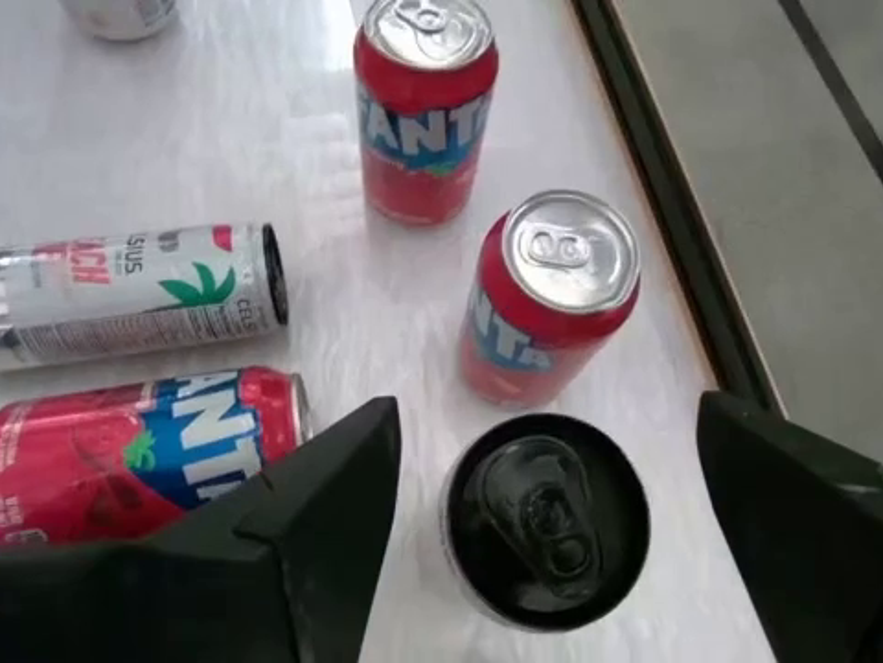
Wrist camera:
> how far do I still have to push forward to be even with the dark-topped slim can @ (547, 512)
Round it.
4 centimeters
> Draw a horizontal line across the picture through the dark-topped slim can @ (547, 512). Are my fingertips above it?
yes
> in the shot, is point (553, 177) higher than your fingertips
yes
